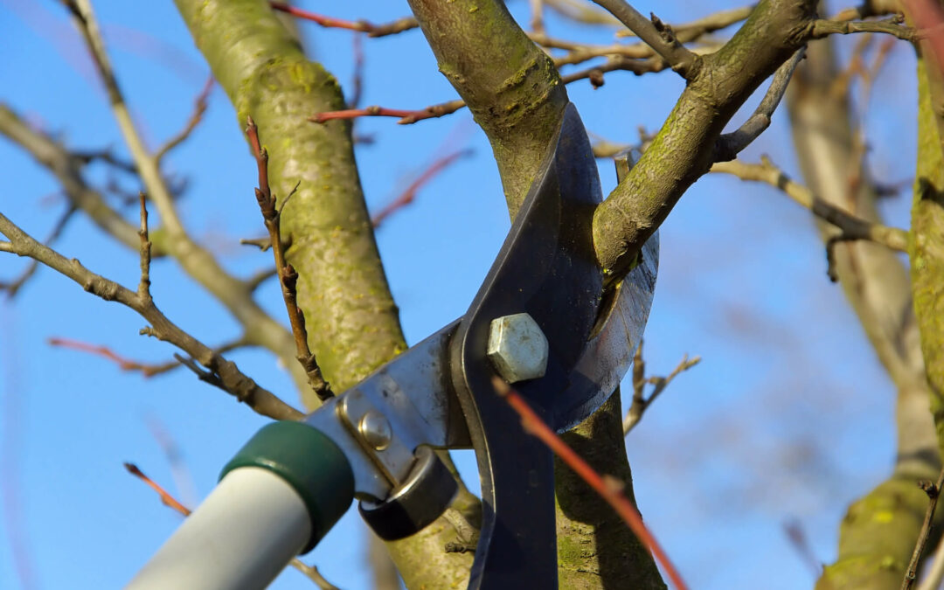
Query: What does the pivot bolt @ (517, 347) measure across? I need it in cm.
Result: 1.8 cm
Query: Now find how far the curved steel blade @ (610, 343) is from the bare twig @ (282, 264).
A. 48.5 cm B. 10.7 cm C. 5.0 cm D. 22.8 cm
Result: B
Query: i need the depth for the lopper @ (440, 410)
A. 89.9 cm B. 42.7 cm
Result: B
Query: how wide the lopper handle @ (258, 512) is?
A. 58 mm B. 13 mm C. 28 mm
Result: C
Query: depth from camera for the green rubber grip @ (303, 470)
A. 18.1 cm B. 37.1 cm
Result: B
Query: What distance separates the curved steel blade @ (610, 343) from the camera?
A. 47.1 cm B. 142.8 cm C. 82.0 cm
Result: A
